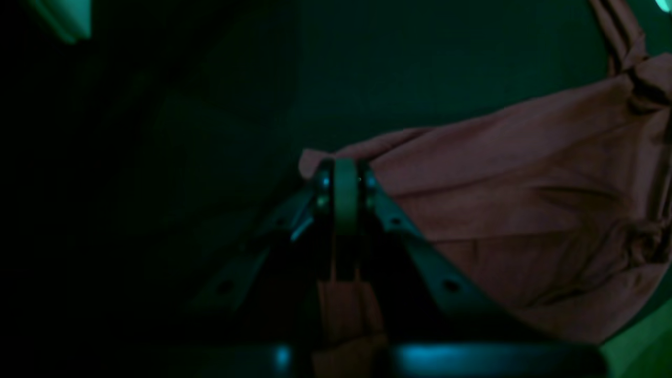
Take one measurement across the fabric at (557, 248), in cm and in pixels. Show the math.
True span ≈ 29.2 cm
Endpoints: (487, 115), (605, 338)
Apparent span = sqrt((605 - 487)^2 + (338 - 115)^2) = 252 px
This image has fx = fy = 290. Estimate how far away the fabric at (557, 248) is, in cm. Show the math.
Distance from the camera = focal length * true span / apparent span = 290 * 29.2 / 252 = 33.6 cm
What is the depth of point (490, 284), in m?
0.310
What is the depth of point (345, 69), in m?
0.286
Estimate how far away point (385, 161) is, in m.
0.287
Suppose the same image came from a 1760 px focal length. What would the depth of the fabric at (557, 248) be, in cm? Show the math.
Distance from the camera = focal length * true span / apparent span = 1760 * 29.2 / 252 = 203.9 cm
